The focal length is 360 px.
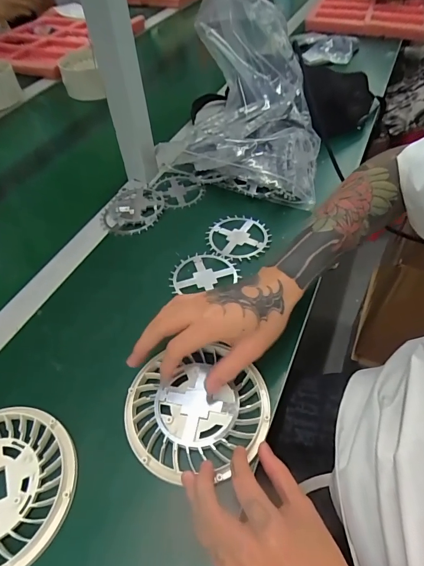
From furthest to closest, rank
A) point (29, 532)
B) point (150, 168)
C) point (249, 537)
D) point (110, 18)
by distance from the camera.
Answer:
point (150, 168) → point (110, 18) → point (29, 532) → point (249, 537)

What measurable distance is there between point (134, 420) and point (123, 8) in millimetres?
419

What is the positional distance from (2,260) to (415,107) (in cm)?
132.4

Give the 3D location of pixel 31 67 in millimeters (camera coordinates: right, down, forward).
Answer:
(-505, -602, 1001)

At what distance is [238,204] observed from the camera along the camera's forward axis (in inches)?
21.23

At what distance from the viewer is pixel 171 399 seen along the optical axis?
0.340m

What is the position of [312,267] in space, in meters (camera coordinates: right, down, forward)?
(0.096, -0.015, 0.342)

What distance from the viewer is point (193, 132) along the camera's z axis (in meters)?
0.594

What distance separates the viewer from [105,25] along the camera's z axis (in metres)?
0.397

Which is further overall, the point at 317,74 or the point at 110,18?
the point at 317,74

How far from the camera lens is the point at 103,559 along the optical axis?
11.22 inches

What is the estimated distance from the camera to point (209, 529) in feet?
0.832

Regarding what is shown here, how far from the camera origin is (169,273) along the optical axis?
0.459m

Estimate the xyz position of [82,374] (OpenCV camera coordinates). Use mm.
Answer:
(-137, 96, 379)

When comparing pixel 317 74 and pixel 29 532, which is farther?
pixel 317 74

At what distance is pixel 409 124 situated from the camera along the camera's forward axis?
1.218 metres

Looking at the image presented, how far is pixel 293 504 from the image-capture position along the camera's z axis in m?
0.275

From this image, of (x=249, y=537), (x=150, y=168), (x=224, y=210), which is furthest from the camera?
(x=150, y=168)

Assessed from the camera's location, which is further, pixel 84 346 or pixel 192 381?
pixel 84 346

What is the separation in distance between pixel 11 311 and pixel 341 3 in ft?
5.091

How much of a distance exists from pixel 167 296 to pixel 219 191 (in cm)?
22.0

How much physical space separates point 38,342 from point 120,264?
0.138 m

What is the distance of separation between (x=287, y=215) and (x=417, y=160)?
0.648ft
